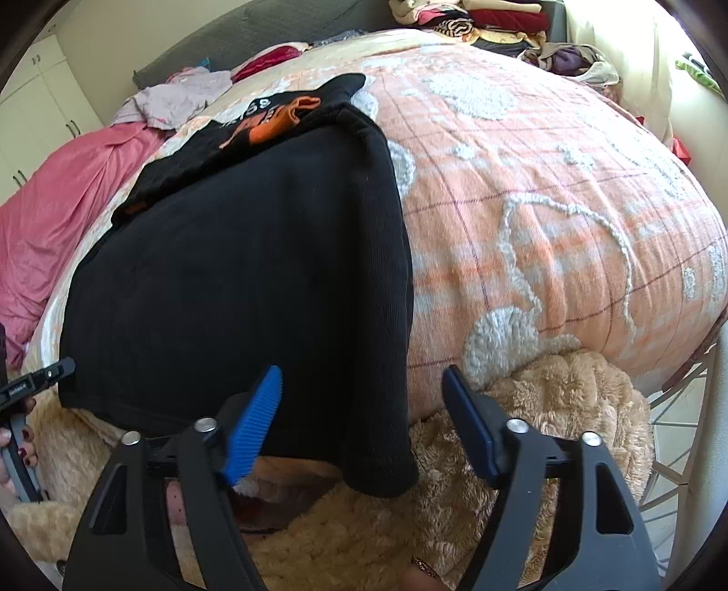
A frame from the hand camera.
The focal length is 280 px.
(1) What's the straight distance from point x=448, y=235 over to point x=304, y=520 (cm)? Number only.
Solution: 19.9
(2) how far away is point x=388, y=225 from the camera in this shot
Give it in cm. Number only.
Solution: 12.4
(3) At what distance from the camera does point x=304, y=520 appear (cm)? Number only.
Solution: 14.2
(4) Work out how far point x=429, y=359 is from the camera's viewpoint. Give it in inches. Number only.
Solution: 4.9
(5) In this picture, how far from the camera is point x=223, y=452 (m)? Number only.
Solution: 0.062
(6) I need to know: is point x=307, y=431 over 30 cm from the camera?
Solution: No.
